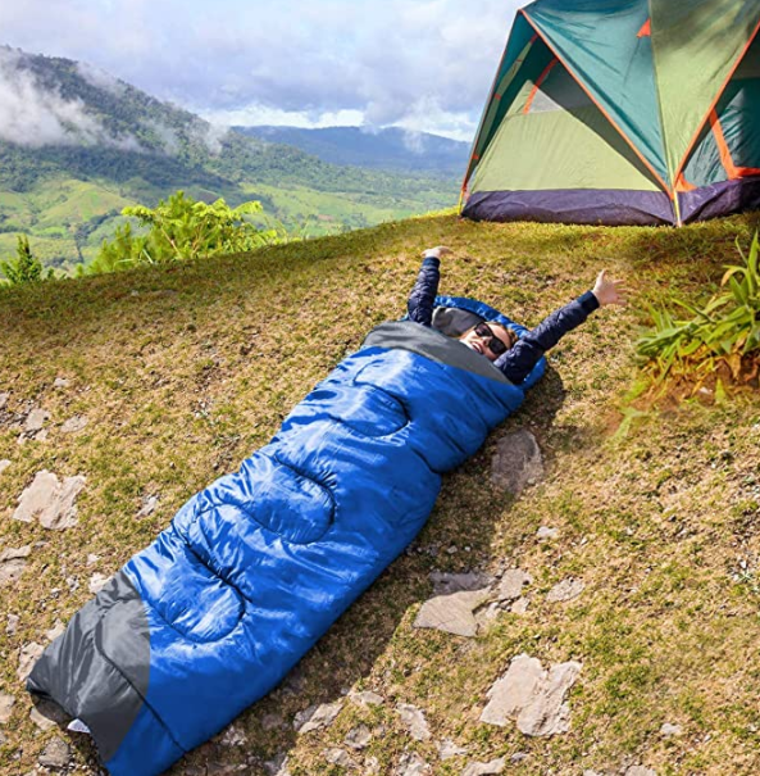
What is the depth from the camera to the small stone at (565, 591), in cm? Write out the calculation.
Opposite edges: (547, 601), (583, 581)
Physical size across the view ≈ 22.6 cm
Size in the image = √((583 − 547)² + (601 − 581)²) = 41 px
Focal length ≈ 660 px
Distance from the camera = focal length × physical size ÷ size in the image = 660 × 22.6 ÷ 41 = 363.8 cm
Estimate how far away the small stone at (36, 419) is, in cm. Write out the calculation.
Opposite edges: (42, 409), (28, 434)
Physical size across the view ≈ 25.1 cm
Size in the image = √((42 − 28)² + (434 − 409)²) = 29 px
Distance from the camera = focal length × physical size ÷ size in the image = 660 × 25.1 ÷ 29 = 571.2 cm
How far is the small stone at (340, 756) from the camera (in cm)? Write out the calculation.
Opposite edges: (324, 756), (357, 764)
Physical size across the view ≈ 16.6 cm
Size in the image = √((357 − 324)² + (764 − 756)²) = 34 px
Distance from the camera = focal length × physical size ÷ size in the image = 660 × 16.6 ÷ 34 = 322.2 cm
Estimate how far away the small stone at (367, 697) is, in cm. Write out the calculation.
Opposite edges: (349, 698), (383, 698)
Physical size across the view ≈ 17.9 cm
Size in the image = 383 − 349 = 34 px
Distance from the camera = focal length × physical size ÷ size in the image = 660 × 17.9 ÷ 34 = 347.5 cm
